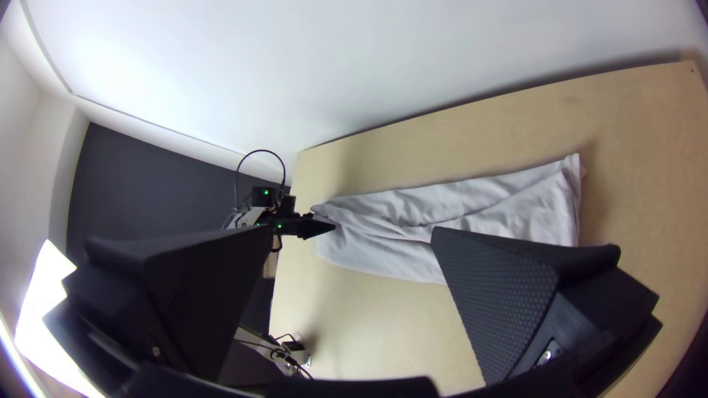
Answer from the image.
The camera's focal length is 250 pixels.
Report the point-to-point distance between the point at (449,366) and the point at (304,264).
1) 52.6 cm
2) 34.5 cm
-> 1)
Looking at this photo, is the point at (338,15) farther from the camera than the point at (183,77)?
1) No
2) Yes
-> 1)
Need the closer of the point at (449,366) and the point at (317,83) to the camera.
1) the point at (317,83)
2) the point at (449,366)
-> 2)
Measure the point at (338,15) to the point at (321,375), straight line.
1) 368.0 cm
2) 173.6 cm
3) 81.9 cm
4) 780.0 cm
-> 3)
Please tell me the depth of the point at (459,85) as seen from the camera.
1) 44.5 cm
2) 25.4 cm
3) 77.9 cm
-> 1)
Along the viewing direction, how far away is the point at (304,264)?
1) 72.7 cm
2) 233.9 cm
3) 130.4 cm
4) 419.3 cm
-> 1)
